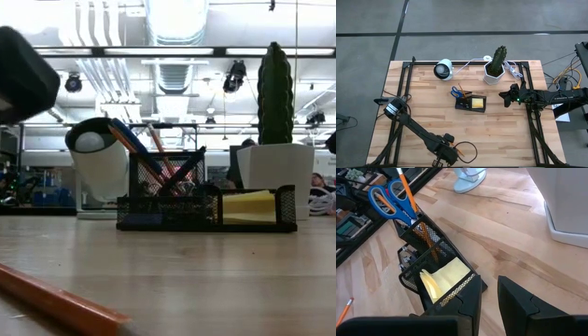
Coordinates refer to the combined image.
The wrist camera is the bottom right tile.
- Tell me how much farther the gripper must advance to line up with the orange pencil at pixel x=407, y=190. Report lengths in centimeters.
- 20.9 centimeters from the fingertips.
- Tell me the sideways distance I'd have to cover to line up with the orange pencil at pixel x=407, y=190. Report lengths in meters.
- For the orange pencil at pixel x=407, y=190: 0.132 meters left.
